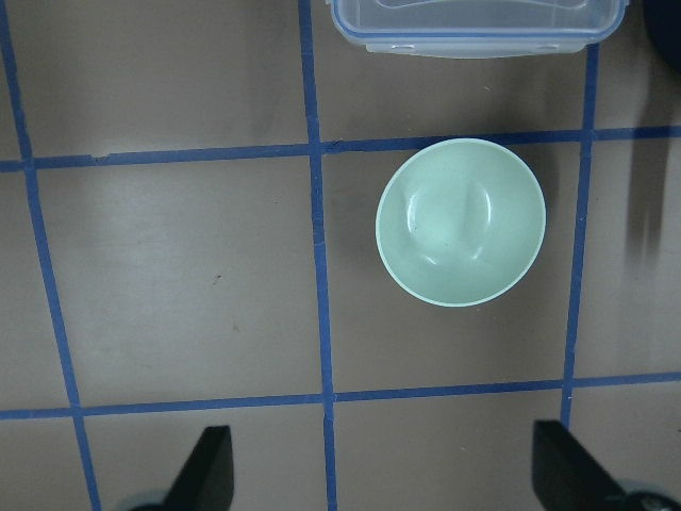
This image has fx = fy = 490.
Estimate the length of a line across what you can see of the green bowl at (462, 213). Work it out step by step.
True span ≈ 13.3 cm
Edges: (460, 139), (460, 306)
Span in the image = 306 − 139 = 167 px
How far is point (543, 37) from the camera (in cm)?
33.9
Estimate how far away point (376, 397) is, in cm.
48.6
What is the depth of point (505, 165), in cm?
39.4
